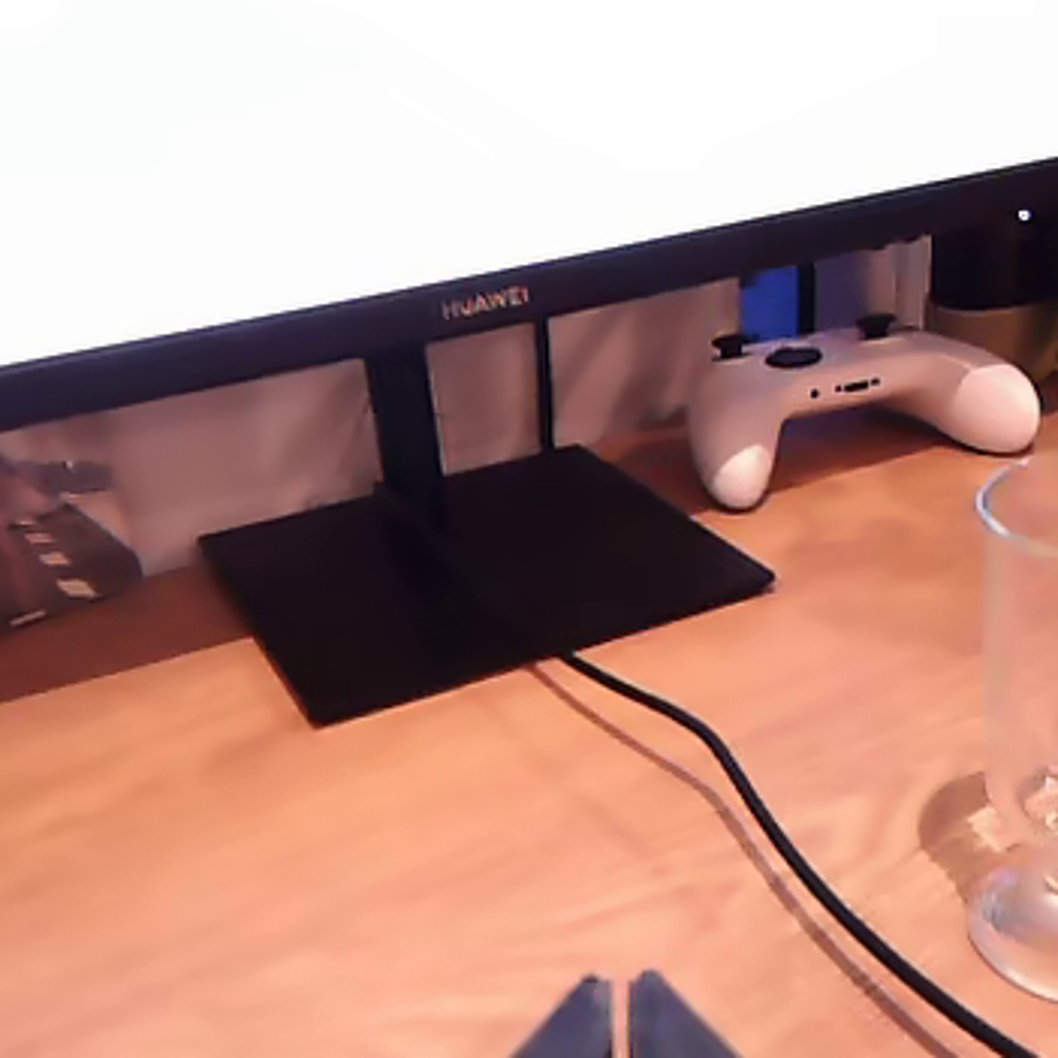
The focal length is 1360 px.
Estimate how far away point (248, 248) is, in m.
0.398
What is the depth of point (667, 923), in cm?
33.8
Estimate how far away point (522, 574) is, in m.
0.513
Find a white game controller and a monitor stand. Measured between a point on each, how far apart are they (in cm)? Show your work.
White game controller: pixel (978, 399), depth ≈ 58.3 cm
Monitor stand: pixel (568, 553), depth ≈ 52.7 cm
Offset across the image ≈ 18.9 cm
Depth offset = 58.3 - 52.7 = 5.6 cm
Straight-line distance = √(offset across the image² + depth offset²) = √(18.9² + 5.6²) = 19.7 cm
